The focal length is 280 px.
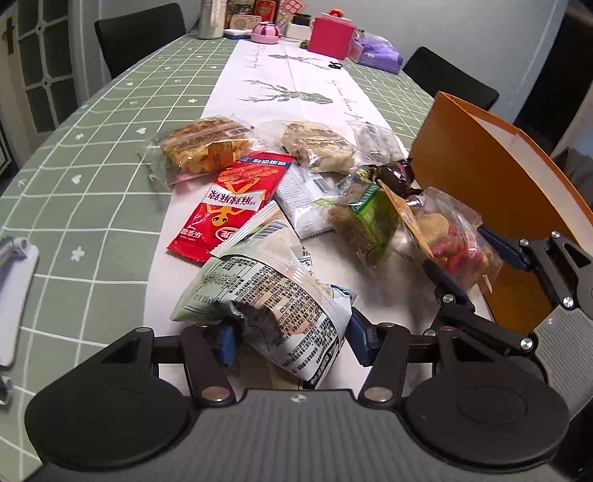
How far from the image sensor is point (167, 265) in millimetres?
187

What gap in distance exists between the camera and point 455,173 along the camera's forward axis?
10.12 inches

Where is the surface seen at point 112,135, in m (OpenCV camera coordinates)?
(-0.232, -0.142, 0.270)

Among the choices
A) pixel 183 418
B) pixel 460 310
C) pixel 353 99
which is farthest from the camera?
pixel 353 99

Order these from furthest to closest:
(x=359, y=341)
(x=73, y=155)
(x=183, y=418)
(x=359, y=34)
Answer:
1. (x=359, y=34)
2. (x=73, y=155)
3. (x=359, y=341)
4. (x=183, y=418)

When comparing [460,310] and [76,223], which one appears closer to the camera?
[460,310]

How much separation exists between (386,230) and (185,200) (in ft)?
0.564

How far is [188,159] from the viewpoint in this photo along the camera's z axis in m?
0.224

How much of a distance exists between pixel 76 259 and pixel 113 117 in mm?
246

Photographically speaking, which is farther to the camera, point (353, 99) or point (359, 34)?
point (359, 34)

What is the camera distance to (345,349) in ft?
0.574

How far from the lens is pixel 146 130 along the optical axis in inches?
11.19

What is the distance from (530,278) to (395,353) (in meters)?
0.197

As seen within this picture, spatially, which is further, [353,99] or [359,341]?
[353,99]

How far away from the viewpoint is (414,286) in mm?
220

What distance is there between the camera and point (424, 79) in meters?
0.734

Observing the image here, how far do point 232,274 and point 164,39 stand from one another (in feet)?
2.923

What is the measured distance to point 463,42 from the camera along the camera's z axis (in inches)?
31.01

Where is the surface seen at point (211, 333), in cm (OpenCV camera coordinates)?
(-3.3, 3.3, 10.1)

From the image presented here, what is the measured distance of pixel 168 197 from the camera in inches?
8.86

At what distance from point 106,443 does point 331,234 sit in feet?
0.717

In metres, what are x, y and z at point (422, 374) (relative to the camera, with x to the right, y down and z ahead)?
(0.090, 0.091, 0.171)

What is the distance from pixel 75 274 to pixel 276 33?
823 millimetres
